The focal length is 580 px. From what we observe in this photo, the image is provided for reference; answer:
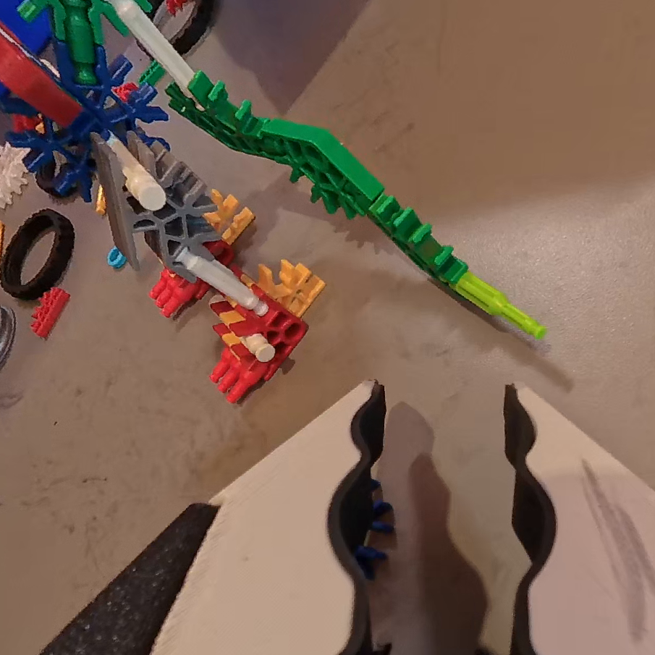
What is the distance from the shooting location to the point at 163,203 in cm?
15.4

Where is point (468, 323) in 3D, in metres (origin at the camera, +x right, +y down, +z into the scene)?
(0.041, 0.000, 0.167)

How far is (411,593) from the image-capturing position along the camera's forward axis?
0.142 meters

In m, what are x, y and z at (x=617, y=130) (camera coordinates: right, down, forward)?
(0.082, -0.054, 0.165)

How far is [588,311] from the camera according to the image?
0.480 feet

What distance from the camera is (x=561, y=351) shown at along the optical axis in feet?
0.480

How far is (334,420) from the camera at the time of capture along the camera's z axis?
0.117m

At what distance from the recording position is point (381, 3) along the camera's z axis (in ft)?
0.821

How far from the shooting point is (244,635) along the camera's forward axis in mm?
70

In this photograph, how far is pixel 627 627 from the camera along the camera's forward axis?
0.203ft

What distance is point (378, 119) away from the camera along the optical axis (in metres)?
0.225
